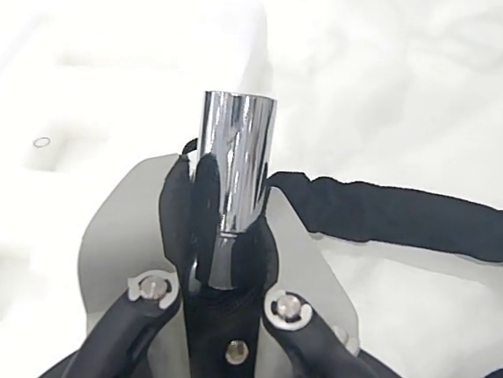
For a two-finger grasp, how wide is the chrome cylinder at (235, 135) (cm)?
1.9 centimeters, roughly.
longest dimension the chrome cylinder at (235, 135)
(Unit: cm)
I'd put the chrome cylinder at (235, 135) at 4.9 centimeters.
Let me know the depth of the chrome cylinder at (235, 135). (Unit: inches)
Roughly 4.3 inches from the viewpoint.
